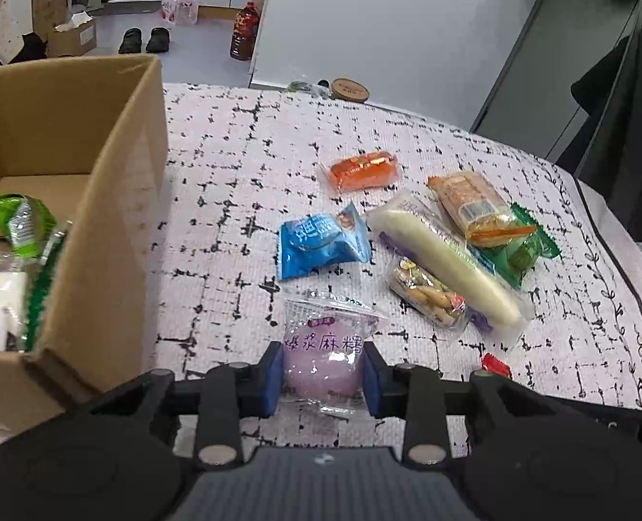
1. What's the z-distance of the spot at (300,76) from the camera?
Roughly 1.230 metres.
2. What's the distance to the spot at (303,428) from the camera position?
Roughly 0.160 metres.
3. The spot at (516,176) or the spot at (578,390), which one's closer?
The spot at (578,390).
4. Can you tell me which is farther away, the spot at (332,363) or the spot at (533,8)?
The spot at (533,8).
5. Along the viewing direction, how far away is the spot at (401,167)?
Roughly 0.313 metres.
